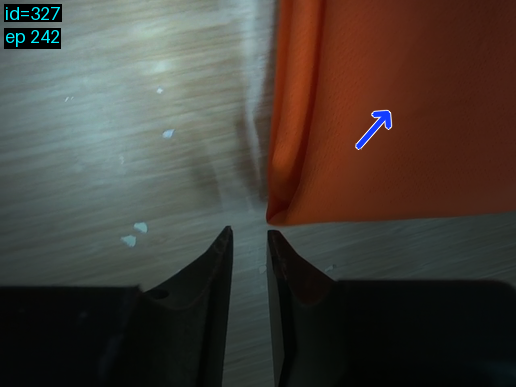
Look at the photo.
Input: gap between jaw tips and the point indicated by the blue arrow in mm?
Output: 78 millimeters.
